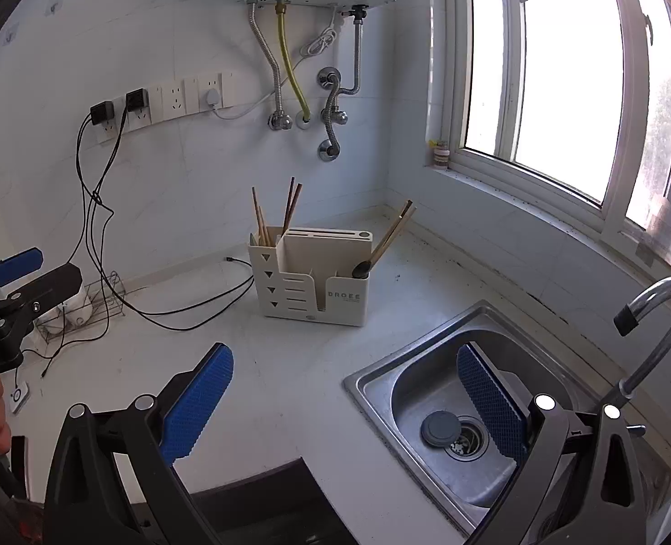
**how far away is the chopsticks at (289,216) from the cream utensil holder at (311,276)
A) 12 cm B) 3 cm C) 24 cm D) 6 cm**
A

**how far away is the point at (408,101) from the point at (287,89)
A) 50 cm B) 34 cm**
B

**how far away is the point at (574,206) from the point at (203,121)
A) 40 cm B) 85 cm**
B

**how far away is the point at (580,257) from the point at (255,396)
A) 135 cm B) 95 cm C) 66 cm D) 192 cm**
C

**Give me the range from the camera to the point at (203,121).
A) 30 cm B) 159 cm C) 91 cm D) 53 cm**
D

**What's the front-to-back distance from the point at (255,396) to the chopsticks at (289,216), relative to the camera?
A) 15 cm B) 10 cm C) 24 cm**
B

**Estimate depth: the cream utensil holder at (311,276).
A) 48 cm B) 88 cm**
A

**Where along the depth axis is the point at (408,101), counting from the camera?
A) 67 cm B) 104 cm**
A

